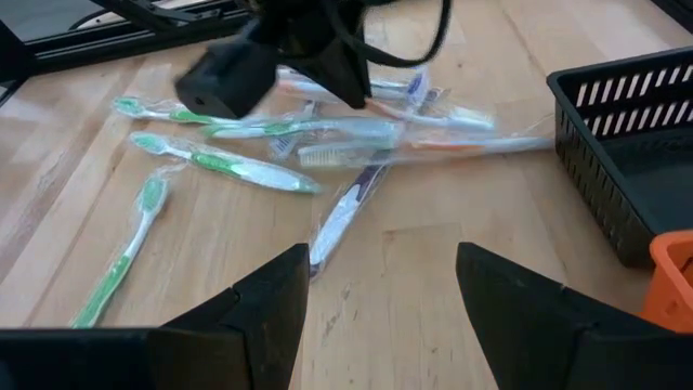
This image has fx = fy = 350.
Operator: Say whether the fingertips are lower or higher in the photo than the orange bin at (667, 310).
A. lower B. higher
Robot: B.
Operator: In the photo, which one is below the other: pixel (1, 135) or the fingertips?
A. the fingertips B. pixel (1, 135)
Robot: A.
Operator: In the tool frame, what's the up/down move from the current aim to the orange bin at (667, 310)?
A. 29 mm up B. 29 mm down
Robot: B.
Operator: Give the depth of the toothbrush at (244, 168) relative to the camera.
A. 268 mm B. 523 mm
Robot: A.
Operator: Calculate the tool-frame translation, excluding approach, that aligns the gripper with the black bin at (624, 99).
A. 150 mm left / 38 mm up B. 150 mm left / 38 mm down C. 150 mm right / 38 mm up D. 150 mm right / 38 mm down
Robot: C.
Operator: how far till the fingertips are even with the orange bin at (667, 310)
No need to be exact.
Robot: 11 mm
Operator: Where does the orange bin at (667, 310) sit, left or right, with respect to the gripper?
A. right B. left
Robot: A.
